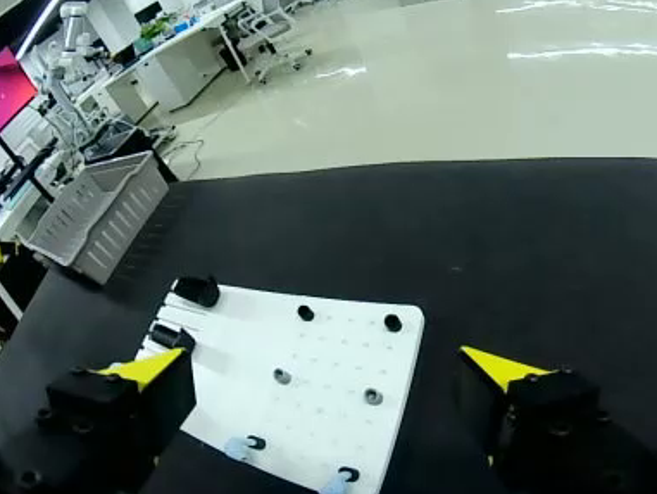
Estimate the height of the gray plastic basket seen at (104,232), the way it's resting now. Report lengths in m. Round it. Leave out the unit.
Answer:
0.08
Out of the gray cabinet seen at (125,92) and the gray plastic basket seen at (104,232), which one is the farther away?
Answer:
gray cabinet
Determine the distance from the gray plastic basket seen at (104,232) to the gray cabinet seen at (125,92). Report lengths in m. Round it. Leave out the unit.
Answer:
4.44
